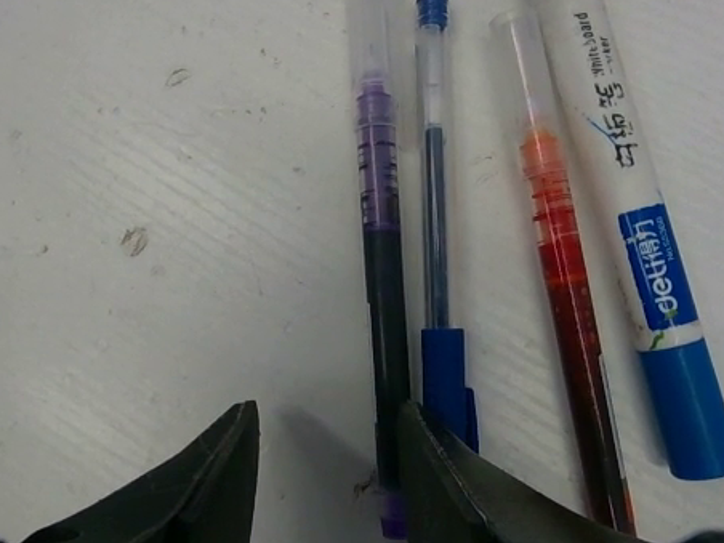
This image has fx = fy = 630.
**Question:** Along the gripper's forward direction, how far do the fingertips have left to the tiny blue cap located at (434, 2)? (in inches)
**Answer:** The tiny blue cap located at (434, 2) is 3.0 in ahead.

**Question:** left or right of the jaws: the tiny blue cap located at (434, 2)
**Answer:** Right, I think.

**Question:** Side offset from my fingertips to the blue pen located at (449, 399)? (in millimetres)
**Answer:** 30 mm right or so.

